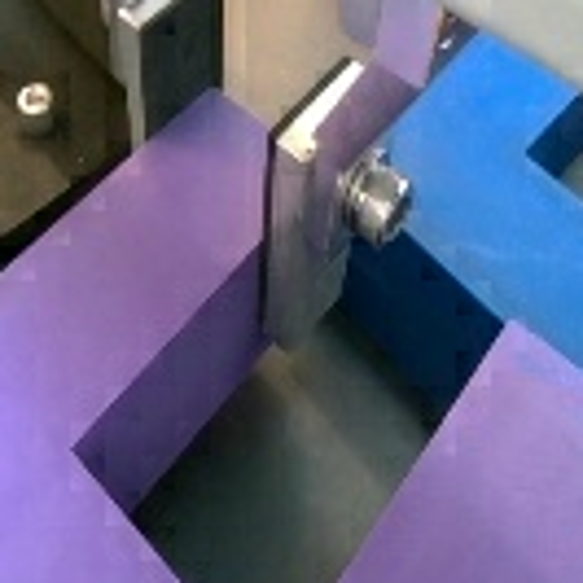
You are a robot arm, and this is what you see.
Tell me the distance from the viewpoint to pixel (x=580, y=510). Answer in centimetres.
About 11 centimetres.
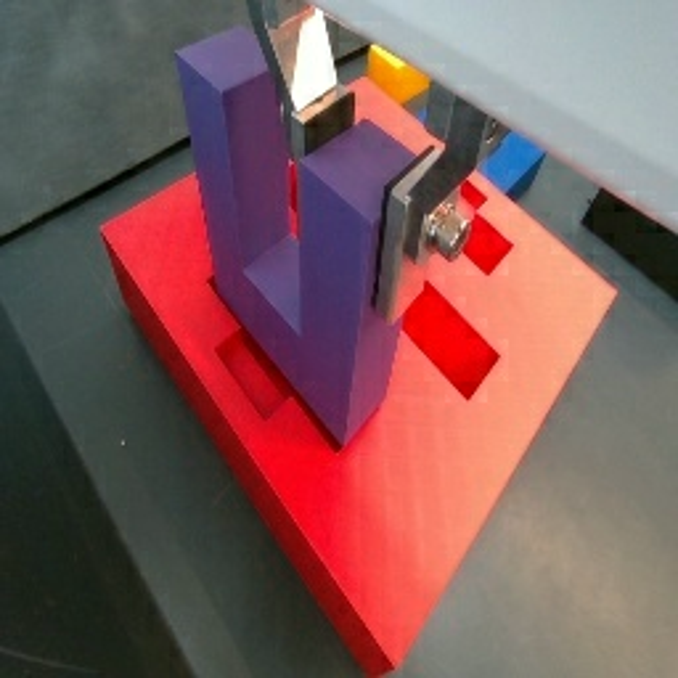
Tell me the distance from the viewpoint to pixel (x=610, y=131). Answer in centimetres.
About 6 centimetres.
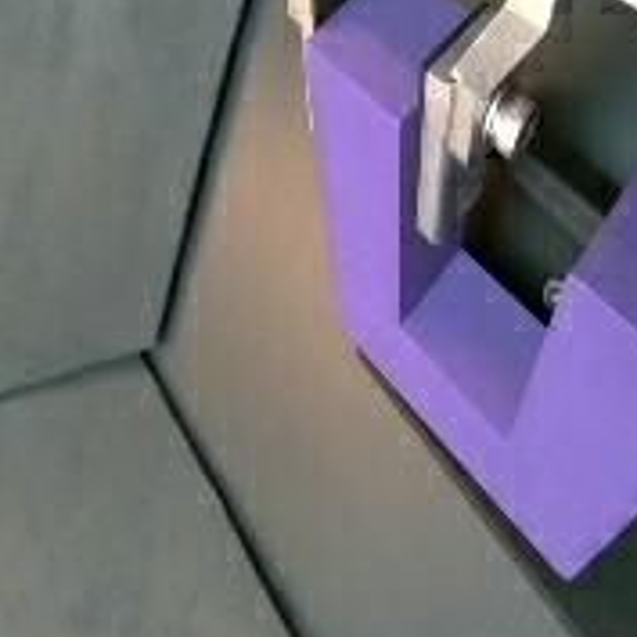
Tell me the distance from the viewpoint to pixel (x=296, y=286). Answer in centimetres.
About 29 centimetres.
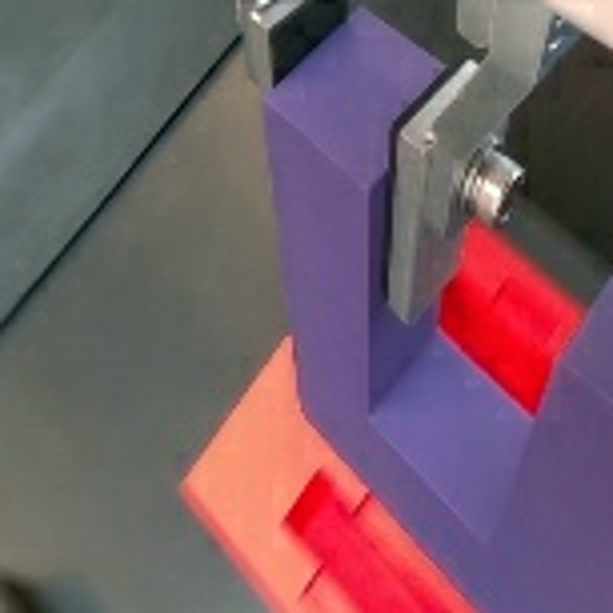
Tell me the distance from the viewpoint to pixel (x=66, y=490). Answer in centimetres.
About 47 centimetres.
